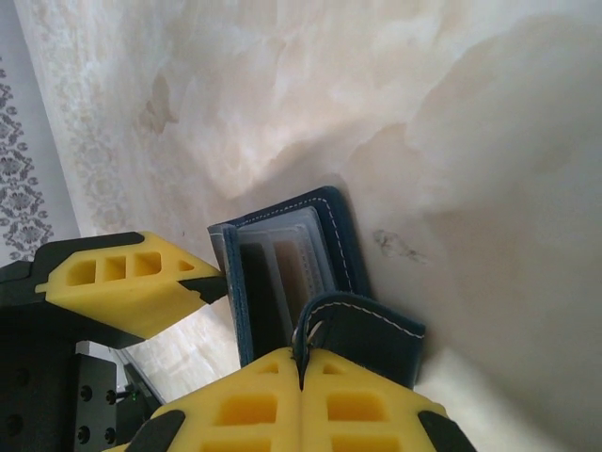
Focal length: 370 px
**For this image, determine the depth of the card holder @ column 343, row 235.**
0.103 m

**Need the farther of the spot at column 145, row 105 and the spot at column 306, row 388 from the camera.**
The spot at column 145, row 105

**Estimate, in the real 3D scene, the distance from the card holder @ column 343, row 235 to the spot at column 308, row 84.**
0.045 m

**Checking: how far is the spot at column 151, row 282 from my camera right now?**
0.136 m

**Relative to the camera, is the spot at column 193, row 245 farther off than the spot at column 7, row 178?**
No

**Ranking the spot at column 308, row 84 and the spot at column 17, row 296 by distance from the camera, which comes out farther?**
The spot at column 17, row 296

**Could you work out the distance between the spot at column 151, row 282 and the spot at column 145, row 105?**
0.129 m

